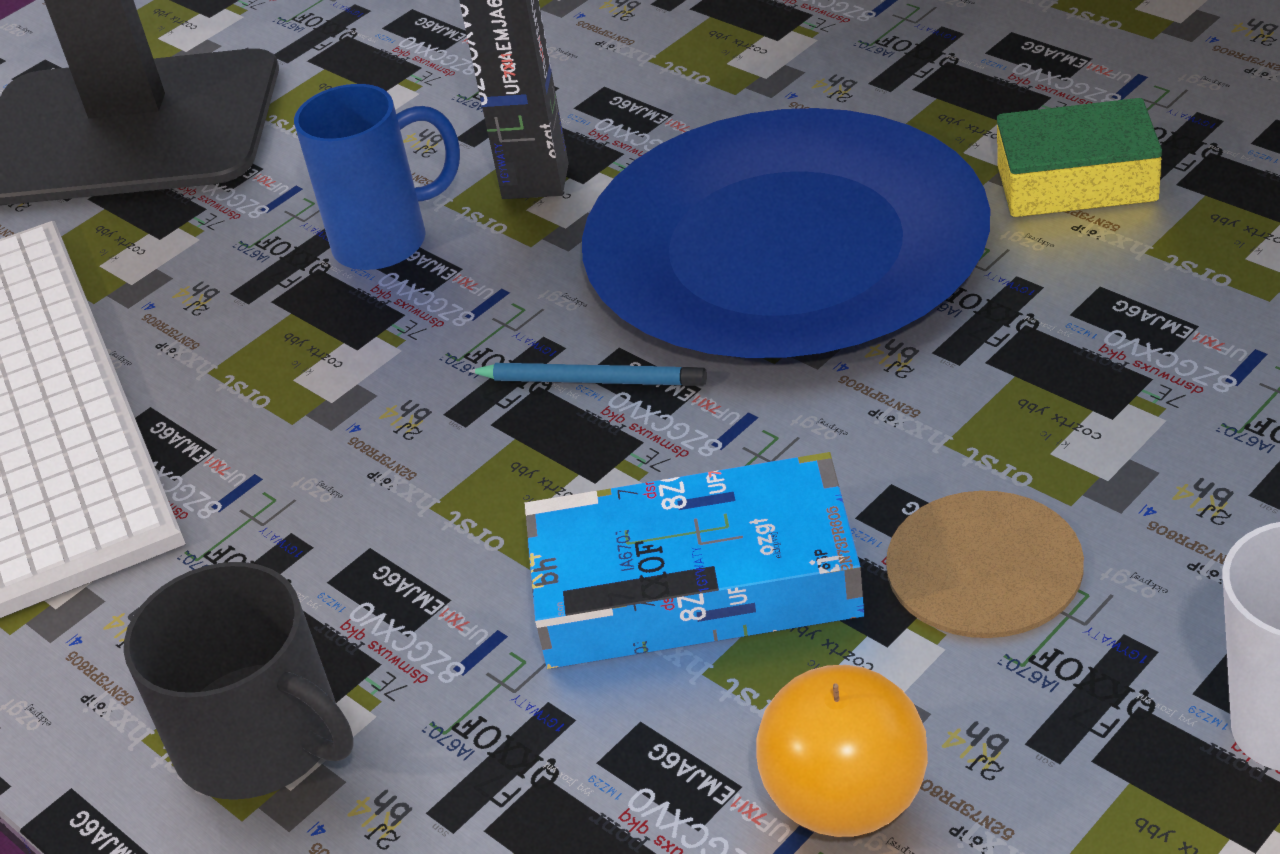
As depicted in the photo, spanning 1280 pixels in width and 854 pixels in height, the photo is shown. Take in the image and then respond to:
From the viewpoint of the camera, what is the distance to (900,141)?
1.34 metres

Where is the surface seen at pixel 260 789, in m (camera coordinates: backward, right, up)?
(-1.014, -0.193, -0.185)

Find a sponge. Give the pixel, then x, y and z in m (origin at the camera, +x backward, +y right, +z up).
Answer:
[1078,157], at (-1.258, 0.277, 0.170)

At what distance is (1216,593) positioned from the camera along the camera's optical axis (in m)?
1.03

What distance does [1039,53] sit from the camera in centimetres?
142.3

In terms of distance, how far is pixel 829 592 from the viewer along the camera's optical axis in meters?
1.04

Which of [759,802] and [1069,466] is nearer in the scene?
[759,802]

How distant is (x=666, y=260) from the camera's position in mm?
1294

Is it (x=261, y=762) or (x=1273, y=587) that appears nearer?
(x=1273, y=587)

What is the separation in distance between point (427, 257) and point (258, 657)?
14.18 inches

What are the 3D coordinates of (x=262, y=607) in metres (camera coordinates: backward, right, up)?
(-1.045, -0.198, -0.095)

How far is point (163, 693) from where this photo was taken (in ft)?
3.17

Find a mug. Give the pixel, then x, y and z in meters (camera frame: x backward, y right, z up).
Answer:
[368, 172], at (-1.285, -0.175, 0.164)

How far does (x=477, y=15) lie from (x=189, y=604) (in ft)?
1.47

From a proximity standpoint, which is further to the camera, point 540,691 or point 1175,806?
point 540,691

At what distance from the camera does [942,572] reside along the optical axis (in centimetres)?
106.4

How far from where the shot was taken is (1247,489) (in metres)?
1.09

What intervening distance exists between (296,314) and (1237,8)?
0.70 meters

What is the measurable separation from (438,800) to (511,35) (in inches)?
20.62
